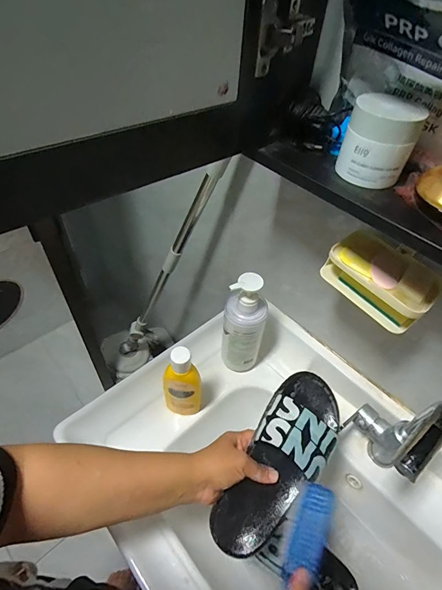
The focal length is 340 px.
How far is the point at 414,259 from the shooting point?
0.444 metres

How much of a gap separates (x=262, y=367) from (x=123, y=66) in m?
0.596

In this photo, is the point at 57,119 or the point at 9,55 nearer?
the point at 9,55

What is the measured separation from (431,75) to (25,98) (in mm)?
355

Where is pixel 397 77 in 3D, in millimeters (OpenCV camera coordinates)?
(185, -227, 352)

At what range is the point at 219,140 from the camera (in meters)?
0.371

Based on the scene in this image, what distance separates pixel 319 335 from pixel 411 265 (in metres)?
0.276

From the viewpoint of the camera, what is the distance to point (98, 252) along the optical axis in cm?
148.4

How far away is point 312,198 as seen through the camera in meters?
0.587

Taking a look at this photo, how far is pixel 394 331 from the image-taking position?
434 millimetres

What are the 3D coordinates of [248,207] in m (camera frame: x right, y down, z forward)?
(0.054, -0.172, 0.667)

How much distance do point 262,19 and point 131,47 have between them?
129 mm

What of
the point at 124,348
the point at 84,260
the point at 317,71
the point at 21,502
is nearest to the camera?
the point at 21,502

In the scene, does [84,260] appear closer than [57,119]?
No

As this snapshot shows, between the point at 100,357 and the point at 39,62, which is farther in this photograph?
the point at 100,357

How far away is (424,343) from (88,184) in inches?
20.25

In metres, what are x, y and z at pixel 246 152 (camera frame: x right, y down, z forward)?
(0.030, -0.171, 0.408)

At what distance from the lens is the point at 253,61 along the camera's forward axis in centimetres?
33.5

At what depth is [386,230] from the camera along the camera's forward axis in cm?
35.9

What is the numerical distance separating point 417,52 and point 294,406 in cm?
41.0

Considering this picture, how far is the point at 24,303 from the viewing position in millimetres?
1843

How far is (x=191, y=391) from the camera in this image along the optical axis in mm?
578

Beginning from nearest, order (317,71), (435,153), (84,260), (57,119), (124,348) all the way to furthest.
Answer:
(57,119), (435,153), (317,71), (124,348), (84,260)
